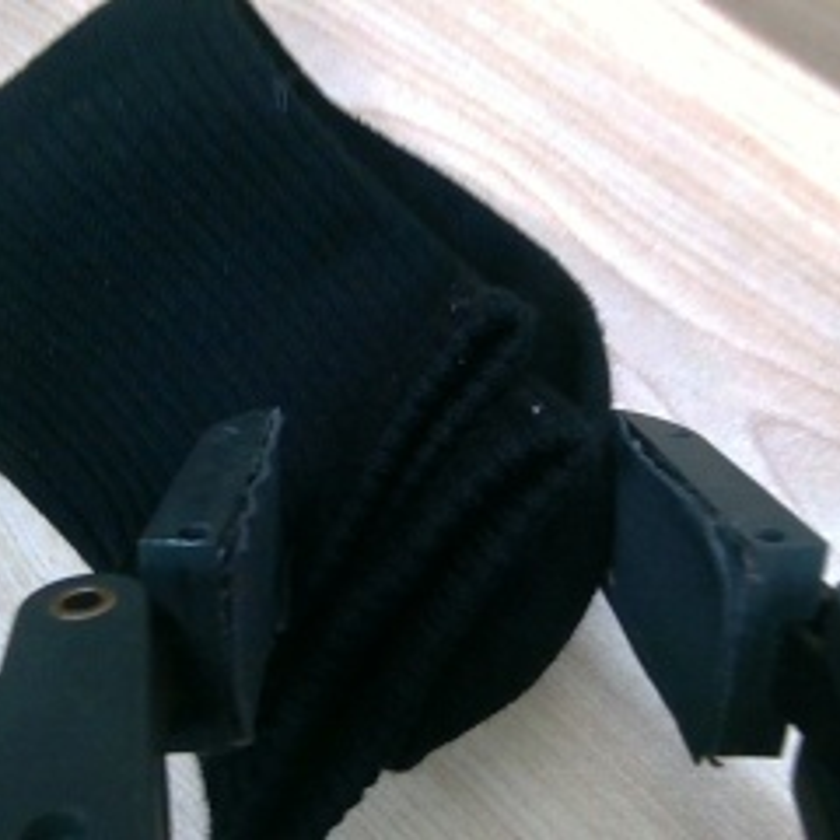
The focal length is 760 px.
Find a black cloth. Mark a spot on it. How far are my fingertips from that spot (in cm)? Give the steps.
Where the fingertips would meet: pixel (436, 464), depth ≈ 11.2 cm
Black cloth: pixel (148, 253), depth ≈ 10.8 cm
Forward = object depth − fingertip depth = 10.8 − 11.2 = -0.4 cm
Right of the fingertips ≈ -4.1 cm
Down from the fingertips ≈ -3.0 cm
Total distance = √(forward² + right² + down²) = √((-0.4)² + (-4.1)² + (-3.0)²) = 5.1 cm
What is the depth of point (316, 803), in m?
0.098
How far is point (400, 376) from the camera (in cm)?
9.9
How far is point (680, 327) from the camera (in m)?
0.139
